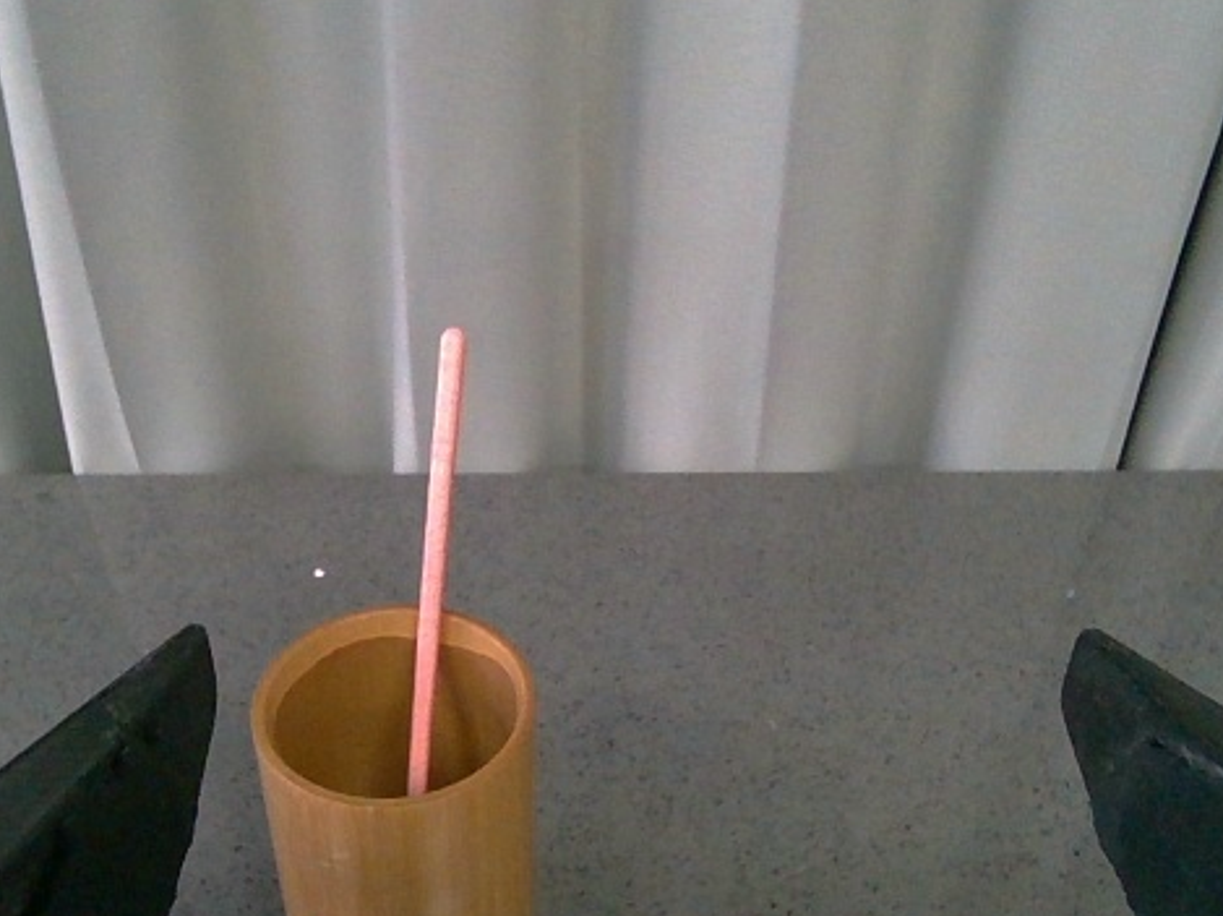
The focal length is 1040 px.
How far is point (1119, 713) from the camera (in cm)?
9.1
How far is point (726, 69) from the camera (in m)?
0.527
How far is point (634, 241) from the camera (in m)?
0.589
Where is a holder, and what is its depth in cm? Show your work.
Location: (397, 841)
Endpoints: (269, 822), (533, 822)
Apparent size = 533 − 269 = 264 px
True size ≈ 7.7 cm
Distance = focal length × true size / apparent size = 1040 × 7.7 / 264 = 30.3 cm
